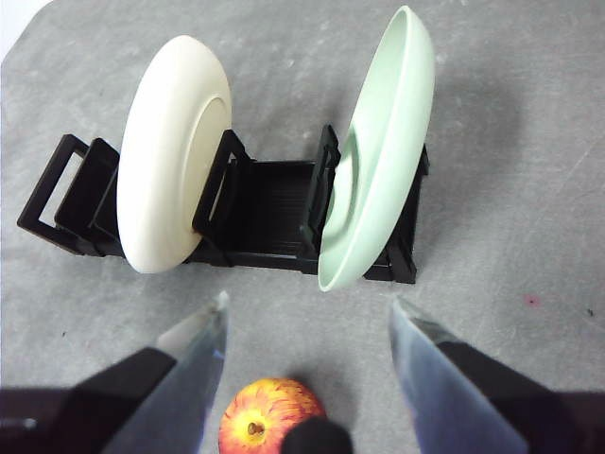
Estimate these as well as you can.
How far does the point at x=582, y=345 lie from the point of view of this shot (metres)? Digits only.
0.287
depth from camera for the apple at x=269, y=416
In metres, please. Digits only.
0.277
What is the true 3D distance from the point at x=468, y=165 to the apple at x=269, y=416 (metres)? Digits only.
0.262
Quick one: depth of the point at x=468, y=165 (metres)? Digits only.
0.376
the point at x=271, y=82 further than 0.82 metres from cam
no
Is the point at x=431, y=416 or is the point at x=527, y=81 the farther one from the camera?
point at x=527, y=81
Report the point-to-point distance between the point at x=543, y=429 and the point at x=140, y=376. In metres, please. Digits only.
0.069
Work out how far the point at x=543, y=429 is from the camera's viewpoint. In metres, please. Digits only.
0.062
